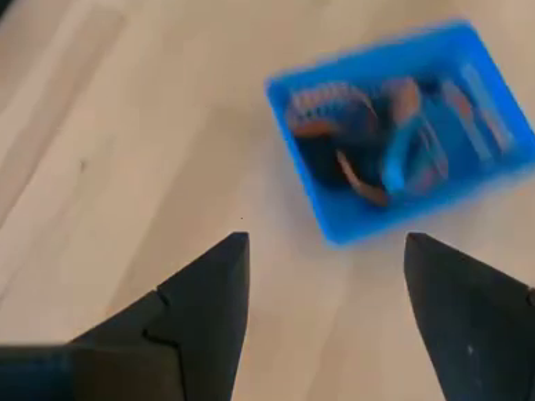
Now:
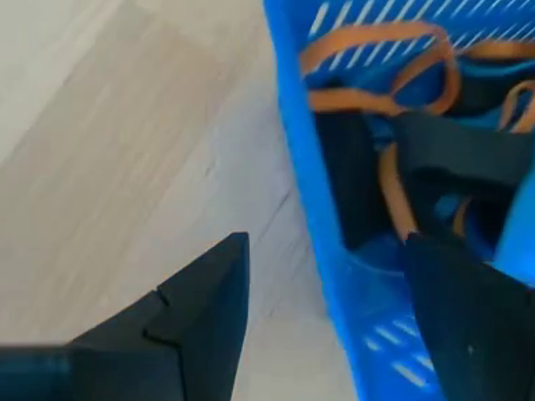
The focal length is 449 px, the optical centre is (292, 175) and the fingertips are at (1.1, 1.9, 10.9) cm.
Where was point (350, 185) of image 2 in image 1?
[324, 163]
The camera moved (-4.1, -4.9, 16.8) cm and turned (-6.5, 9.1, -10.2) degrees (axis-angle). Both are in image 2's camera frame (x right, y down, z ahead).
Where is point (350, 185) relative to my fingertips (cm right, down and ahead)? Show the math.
In image 1: (324, 163)
Lens distortion: small
With the camera's turn undone = (324, 163) rotated by (6.5, -9.1, 10.2) degrees = (259, 111)
Disparity in x = 259 - 350 = -91 px
Pixels from centre = 259 - 292 = -33 px
Depth = (focal length * move right - pixels from centre * move ahead) / disparity = (449 * (-4.1) - (-33) * 16.8) / (-91) = (-1840.9 - (-554.4)) / (-91) = -1286.5 / (-91) = 14.1 cm
Right of the camera = (x - centre x) * depth / focal length = (350 - 292) * 14.1 / 449 = 1.8 cm
Down from the camera = (y - centre y) * depth / focal length = (185 - 175) * 14.1 / 449 = 0.3 cm
From the fingertips = (right, down, depth) - fingertips = (1.8, 0.3, 14.1) - (1.1, 1.9, 10.9) = (0.7, -1.6, 3.2) cm
Between the fingers? no
